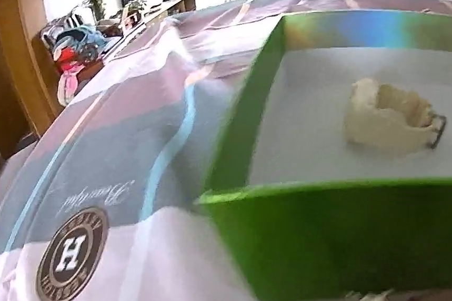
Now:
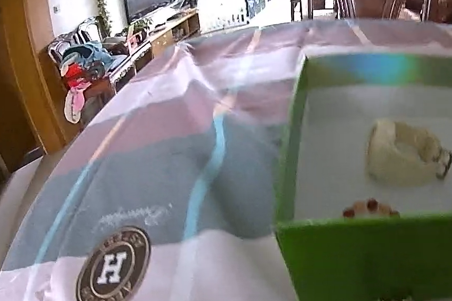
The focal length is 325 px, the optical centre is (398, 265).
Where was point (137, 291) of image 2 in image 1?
[91, 278]
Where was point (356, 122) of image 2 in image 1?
[338, 87]
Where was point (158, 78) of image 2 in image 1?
[140, 53]
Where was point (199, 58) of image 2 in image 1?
[183, 31]
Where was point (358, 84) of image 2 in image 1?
[342, 46]
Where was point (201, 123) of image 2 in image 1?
[173, 95]
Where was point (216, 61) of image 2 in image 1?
[199, 33]
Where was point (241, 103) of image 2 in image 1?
[217, 72]
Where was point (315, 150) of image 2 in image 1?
[289, 116]
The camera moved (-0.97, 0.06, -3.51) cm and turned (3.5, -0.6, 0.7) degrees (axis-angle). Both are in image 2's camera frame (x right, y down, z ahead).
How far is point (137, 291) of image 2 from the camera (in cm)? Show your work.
Same point in image 1: (91, 278)
Lens distortion: too large to triangulate
Depth by eye ≈ 16.9 cm
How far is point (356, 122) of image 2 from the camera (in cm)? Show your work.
Same point in image 1: (338, 87)
Lens distortion: too large to triangulate
Depth by eye ≈ 28.4 cm
